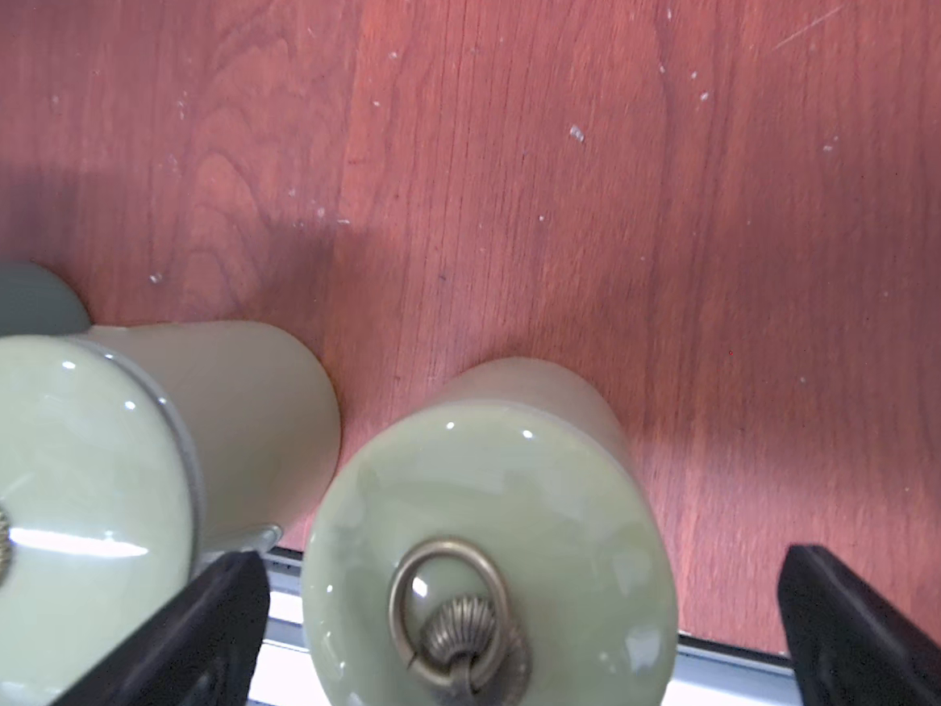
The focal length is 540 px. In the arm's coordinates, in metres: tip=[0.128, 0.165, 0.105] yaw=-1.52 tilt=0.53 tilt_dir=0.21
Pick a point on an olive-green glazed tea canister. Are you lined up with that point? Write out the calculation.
Olive-green glazed tea canister: at (489, 495)
Where the gripper would land: (535, 573)
Offset right in the image ~ -0.009 m
Offset up in the image ~ 0.013 m
Image right, in the arm's axes = (cos(yaw), sin(yaw)) = (cos(-1.52), sin(-1.52)) = (0.051, -0.999)
Image up, in the arm's axes = (-sin(yaw), cos(yaw)) = (0.999, 0.051)
Move = offset right * image right + offset up * image up = -0.009 * (0.051, -0.999) + 0.013 * (0.999, 0.051) = (0.013, 0.010) m
New position = tip + move = (0.128, 0.165) + (0.013, 0.010) = (0.141, 0.175) m
Distance to move = sqrt(0.013**2 + 0.010**2) = 0.016 m
Lined up (within 0.02 m)? 0.016 < 0.02, so yes
